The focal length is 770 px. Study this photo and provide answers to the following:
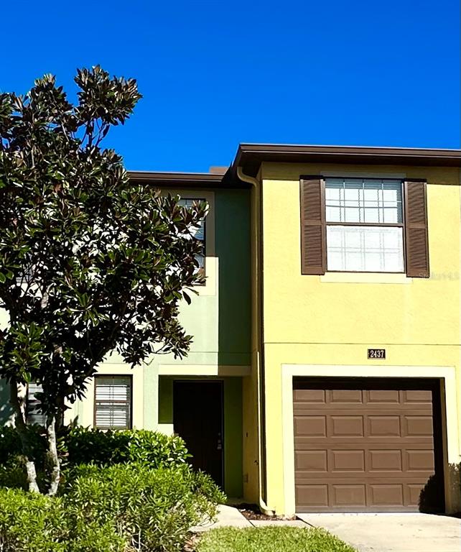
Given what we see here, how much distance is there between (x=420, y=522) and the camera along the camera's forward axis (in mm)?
12109

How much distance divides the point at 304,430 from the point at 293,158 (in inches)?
183

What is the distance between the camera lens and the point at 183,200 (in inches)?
575

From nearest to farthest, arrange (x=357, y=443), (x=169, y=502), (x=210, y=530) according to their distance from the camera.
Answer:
(x=169, y=502), (x=210, y=530), (x=357, y=443)

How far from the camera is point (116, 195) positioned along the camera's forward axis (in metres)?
9.47

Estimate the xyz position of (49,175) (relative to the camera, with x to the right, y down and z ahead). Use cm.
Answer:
(-220, -123, 932)

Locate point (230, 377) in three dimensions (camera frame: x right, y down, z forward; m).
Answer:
(0.01, 1.96, 14.82)

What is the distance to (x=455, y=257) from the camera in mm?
13492

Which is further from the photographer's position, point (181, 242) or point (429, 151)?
point (429, 151)

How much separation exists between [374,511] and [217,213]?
604 cm

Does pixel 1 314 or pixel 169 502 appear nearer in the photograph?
pixel 169 502

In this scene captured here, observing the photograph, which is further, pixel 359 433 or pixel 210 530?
pixel 359 433

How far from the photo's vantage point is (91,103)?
9.91 m

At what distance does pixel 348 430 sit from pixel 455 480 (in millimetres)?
1930

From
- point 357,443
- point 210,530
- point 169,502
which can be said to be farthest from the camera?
point 357,443

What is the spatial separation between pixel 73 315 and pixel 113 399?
5058 mm

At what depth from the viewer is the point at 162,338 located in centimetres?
992

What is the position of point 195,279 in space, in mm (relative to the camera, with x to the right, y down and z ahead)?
(-435, 40, 9578)

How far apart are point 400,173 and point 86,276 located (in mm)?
6768

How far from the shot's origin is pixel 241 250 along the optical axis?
1455cm

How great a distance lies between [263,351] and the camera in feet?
42.7

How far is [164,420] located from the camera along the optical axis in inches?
562

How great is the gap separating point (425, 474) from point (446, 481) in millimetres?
366
